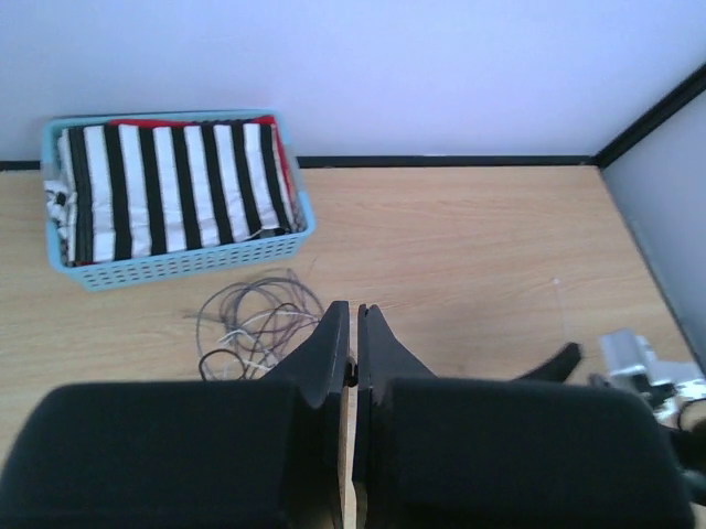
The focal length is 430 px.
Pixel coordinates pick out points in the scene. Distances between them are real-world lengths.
Q: distance between the spot at (x=273, y=18) and the spot at (x=309, y=140)? Answer: 22.6 cm
Need to know if the spot at (x=430, y=230) is further from the camera than the spot at (x=92, y=295). (yes/no) Answer: yes
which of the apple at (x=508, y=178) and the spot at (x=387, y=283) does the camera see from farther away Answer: I don't see an apple.
Point to the blue basket. Answer: (x=188, y=266)
